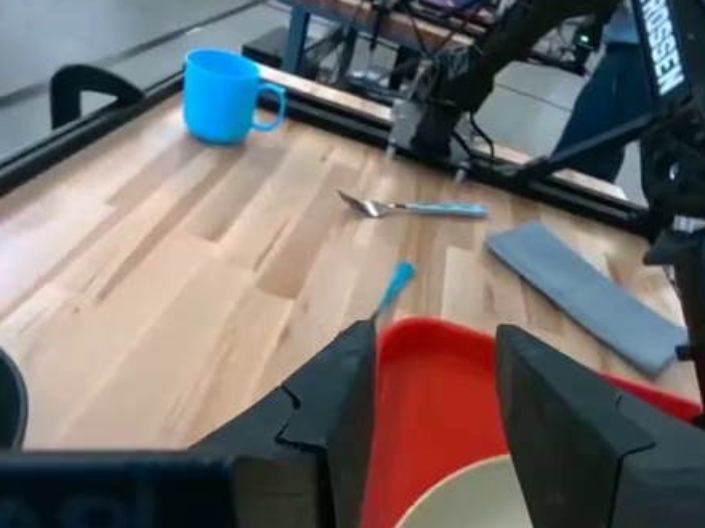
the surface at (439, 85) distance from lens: 0.70 meters
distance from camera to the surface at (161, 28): 3.51 meters
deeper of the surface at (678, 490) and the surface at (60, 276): the surface at (60, 276)
